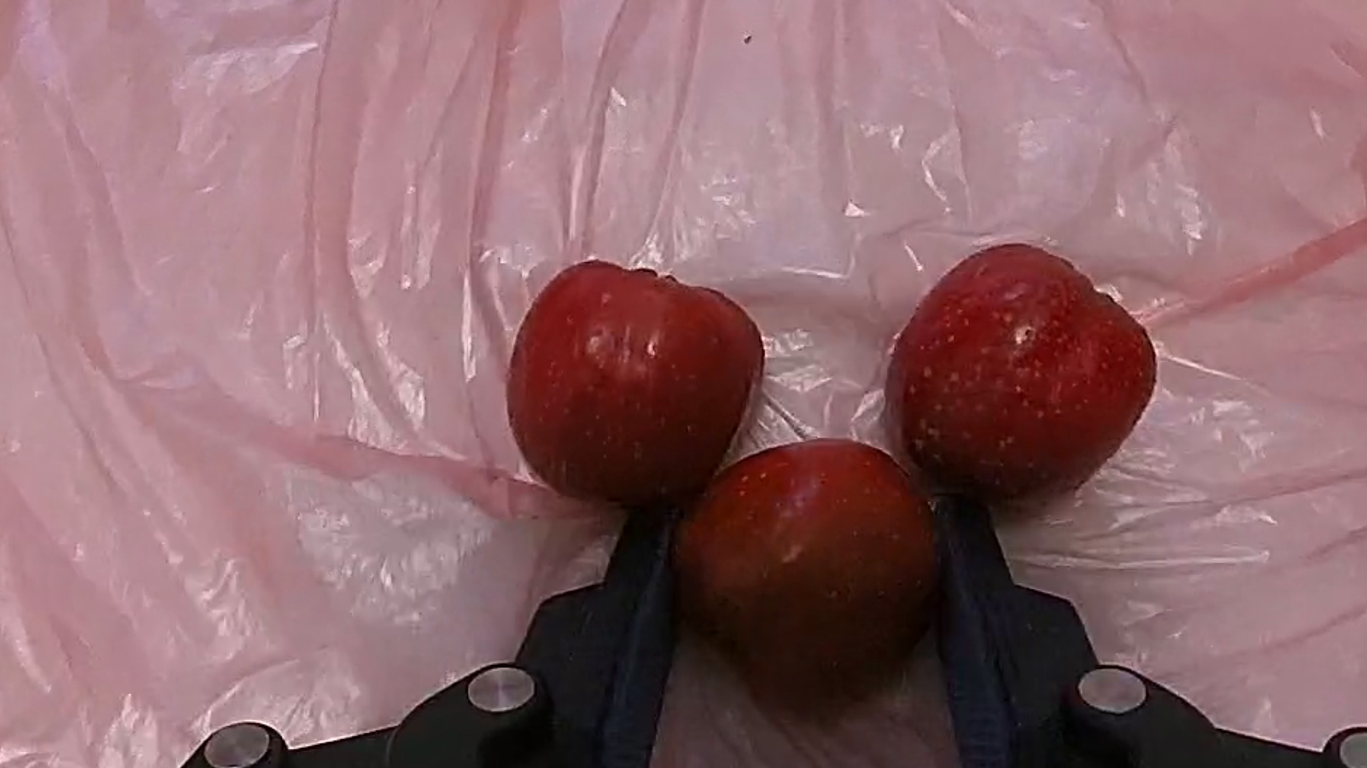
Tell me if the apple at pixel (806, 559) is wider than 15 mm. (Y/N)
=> Y
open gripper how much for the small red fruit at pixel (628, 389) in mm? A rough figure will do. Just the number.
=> 30
